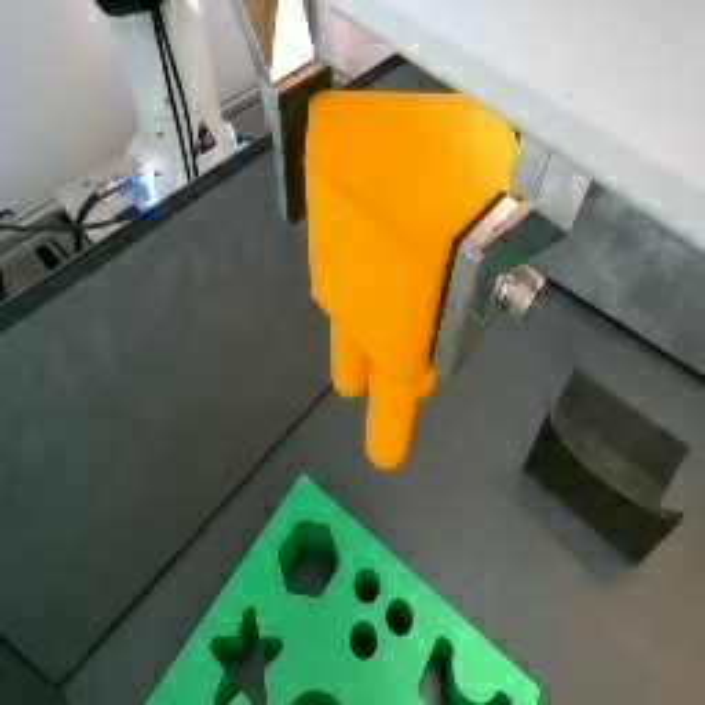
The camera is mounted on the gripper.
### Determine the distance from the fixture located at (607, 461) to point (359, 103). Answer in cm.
Approximately 44.3 cm

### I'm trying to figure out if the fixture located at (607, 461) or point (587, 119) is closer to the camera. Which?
Point (587, 119)

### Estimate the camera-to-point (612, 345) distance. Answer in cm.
Approximately 54.7 cm

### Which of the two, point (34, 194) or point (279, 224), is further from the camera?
Point (34, 194)

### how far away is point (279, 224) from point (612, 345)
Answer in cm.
Approximately 43.3 cm

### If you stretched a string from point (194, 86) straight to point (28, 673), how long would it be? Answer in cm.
Approximately 49.8 cm

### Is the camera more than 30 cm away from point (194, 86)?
Yes

